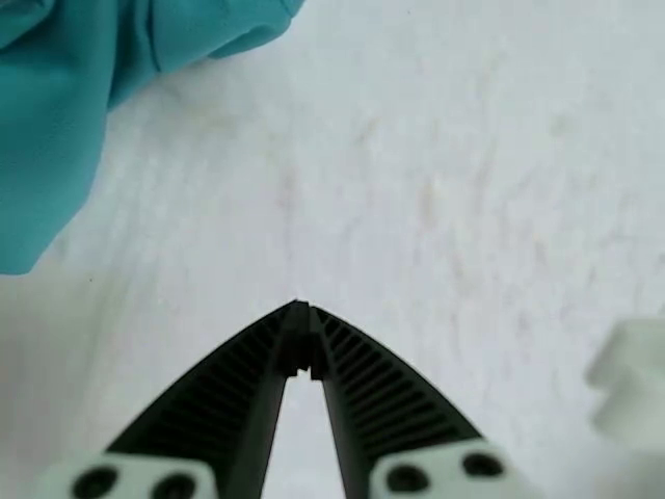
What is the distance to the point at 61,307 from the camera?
0.193m

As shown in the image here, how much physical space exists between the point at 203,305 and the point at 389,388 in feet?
0.393

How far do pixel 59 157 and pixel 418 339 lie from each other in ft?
0.503

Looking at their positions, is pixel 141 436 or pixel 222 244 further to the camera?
pixel 222 244

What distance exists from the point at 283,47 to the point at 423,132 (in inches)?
2.43

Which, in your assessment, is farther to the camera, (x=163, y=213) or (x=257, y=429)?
(x=163, y=213)

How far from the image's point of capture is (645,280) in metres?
0.206

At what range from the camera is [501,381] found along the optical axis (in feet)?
0.706

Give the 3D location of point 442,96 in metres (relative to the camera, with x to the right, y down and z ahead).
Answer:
(0.042, -0.058, 0.181)

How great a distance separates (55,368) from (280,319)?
5.20 inches

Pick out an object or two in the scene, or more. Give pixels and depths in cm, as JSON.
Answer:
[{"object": "teal shirt", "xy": [62, 94], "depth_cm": 13.6}]

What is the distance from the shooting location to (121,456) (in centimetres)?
7.6

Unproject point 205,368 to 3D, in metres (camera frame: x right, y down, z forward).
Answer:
(-0.027, 0.026, 0.102)

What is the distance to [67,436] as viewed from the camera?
0.209 meters

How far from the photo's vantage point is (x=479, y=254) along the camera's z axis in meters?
0.199

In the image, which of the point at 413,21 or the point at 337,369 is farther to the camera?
the point at 413,21

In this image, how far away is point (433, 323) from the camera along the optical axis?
206 millimetres

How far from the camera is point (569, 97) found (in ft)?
0.603
